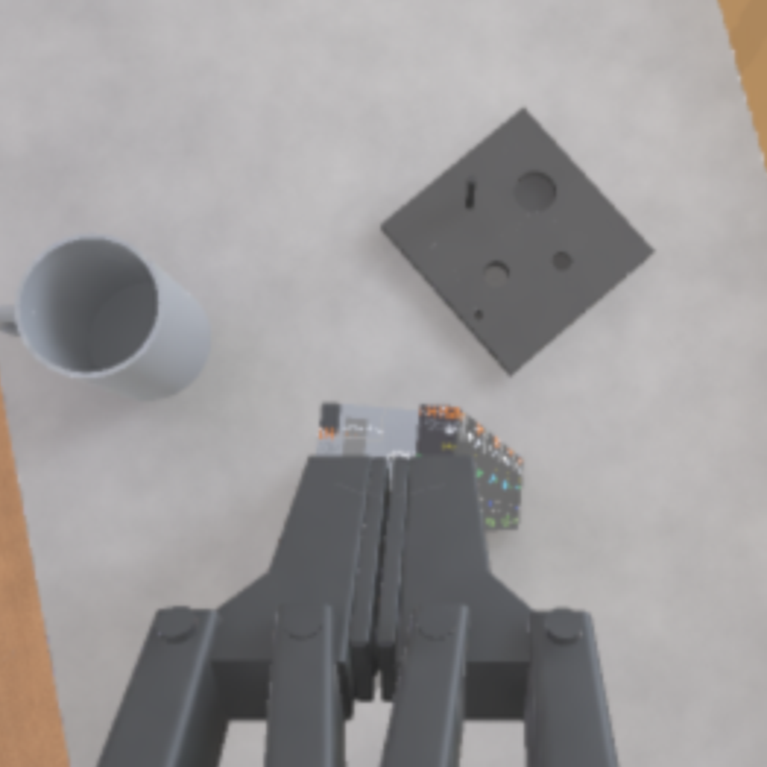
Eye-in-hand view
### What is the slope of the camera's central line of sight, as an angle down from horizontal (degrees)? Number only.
80

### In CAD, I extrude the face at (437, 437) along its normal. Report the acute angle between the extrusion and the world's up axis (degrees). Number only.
11

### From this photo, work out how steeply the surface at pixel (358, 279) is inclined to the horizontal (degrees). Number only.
0

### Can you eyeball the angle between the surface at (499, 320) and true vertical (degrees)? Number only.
89

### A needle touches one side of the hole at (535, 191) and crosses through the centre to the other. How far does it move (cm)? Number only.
3

